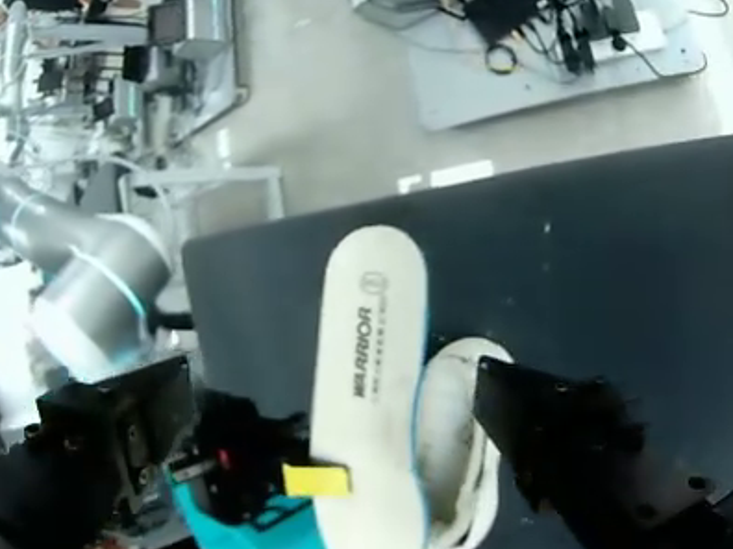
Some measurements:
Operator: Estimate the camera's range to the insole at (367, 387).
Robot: 8.3 in
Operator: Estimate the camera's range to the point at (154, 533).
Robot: 105.9 in
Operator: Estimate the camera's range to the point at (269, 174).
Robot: 62.8 in
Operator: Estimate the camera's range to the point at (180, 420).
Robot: 3.4 in
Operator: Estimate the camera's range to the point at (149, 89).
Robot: 74.4 in
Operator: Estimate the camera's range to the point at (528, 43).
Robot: 30.7 in
